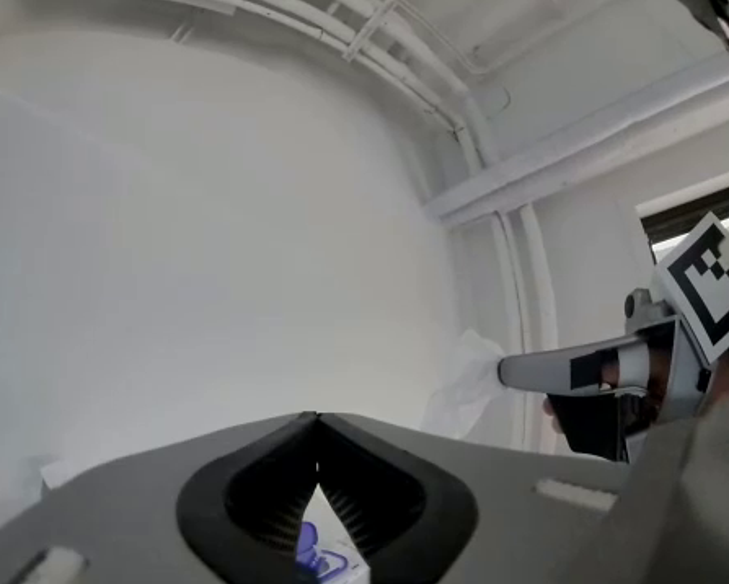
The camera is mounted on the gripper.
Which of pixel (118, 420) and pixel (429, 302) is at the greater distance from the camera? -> pixel (429, 302)
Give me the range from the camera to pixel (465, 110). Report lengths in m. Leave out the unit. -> 1.48
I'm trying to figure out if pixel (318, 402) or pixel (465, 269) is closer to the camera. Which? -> pixel (318, 402)
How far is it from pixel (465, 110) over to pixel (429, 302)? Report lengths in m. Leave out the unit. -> 1.35
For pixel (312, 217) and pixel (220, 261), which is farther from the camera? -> pixel (312, 217)
